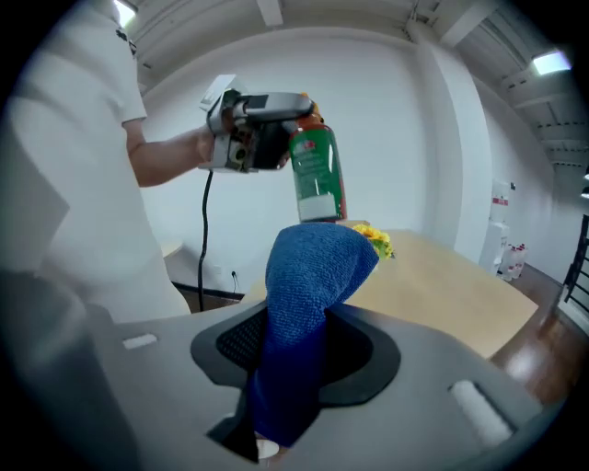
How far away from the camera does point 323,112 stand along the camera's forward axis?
0.81 meters

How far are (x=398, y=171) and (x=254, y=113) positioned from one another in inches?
44.68

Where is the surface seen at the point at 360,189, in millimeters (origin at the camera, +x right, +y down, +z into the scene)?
(468, -317, 932)

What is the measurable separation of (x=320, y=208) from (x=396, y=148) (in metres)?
1.16

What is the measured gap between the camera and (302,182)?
0.468 ft

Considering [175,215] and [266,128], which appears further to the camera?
[175,215]

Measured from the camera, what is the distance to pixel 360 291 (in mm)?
382

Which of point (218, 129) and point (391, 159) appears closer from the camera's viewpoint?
point (218, 129)

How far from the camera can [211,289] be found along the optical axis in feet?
4.58

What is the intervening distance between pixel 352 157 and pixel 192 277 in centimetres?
199.9

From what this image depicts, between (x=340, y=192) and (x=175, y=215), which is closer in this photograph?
(x=340, y=192)

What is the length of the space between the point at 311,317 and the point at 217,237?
133.1 cm

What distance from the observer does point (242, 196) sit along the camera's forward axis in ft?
3.46

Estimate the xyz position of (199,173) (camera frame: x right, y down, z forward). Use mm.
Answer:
(-856, -535, 1034)

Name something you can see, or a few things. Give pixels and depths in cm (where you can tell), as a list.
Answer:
- bottle [316,175]: 13.6 cm
- cloth [309,294]

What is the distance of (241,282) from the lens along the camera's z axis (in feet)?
4.26

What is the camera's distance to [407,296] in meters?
0.32

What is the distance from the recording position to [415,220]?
3.024ft
